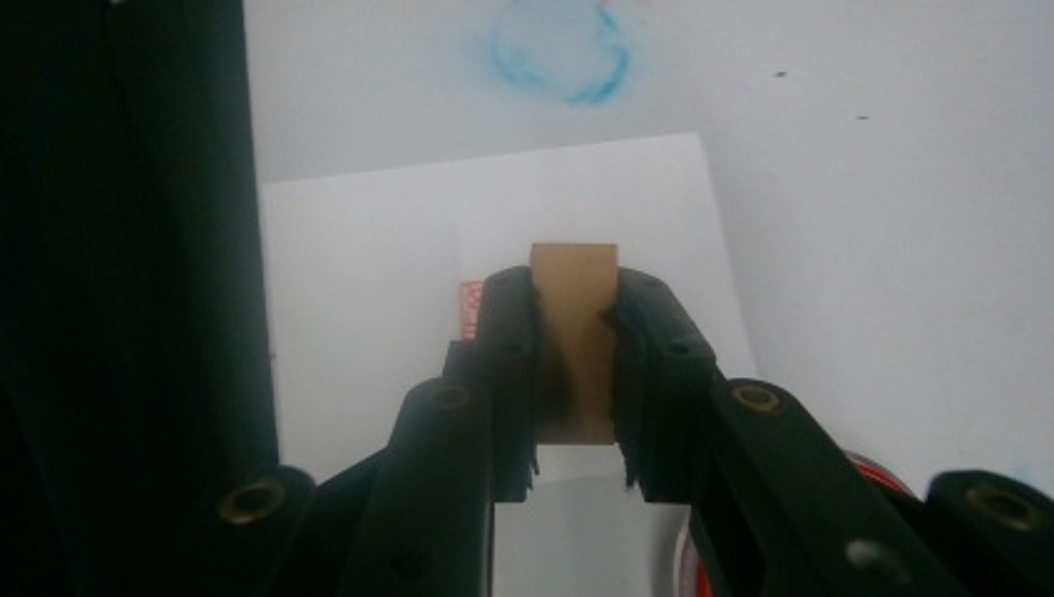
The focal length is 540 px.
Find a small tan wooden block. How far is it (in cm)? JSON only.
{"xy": [572, 267], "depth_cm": 10.3}
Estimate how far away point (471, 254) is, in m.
0.170
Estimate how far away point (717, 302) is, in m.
0.174
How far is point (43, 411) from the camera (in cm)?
15.4
